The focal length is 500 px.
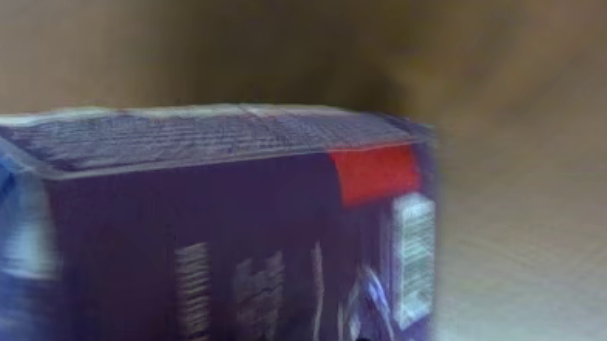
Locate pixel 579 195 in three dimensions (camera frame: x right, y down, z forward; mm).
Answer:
(86, 8, 154)

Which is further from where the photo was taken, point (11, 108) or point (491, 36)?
point (11, 108)

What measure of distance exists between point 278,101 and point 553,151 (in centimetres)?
9.1

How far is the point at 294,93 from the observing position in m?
0.176

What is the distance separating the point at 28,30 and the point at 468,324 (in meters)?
0.202

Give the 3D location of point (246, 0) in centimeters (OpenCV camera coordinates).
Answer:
(-2.0, -5.9, 17.7)

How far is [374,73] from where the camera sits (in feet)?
0.550

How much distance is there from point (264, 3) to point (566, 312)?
143mm

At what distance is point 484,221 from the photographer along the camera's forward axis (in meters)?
0.163

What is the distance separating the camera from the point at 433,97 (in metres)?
0.163

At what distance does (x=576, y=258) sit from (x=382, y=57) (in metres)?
0.089

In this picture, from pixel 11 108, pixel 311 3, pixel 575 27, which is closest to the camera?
pixel 575 27

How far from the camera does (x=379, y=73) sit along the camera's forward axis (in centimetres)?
16.7

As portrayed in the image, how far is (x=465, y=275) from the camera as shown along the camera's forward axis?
16.6cm

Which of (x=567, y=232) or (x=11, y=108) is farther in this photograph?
(x=11, y=108)

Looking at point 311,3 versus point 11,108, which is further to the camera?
point 11,108

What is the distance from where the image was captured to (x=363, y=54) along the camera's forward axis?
168mm

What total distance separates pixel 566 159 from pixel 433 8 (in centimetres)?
6.3

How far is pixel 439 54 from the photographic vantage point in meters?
0.162

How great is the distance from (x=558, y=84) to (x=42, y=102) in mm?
191

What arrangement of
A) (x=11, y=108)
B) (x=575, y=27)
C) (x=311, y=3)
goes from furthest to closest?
(x=11, y=108) > (x=311, y=3) > (x=575, y=27)

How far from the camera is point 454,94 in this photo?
162 millimetres

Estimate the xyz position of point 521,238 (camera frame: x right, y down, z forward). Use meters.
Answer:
(0.070, 0.022, 0.160)
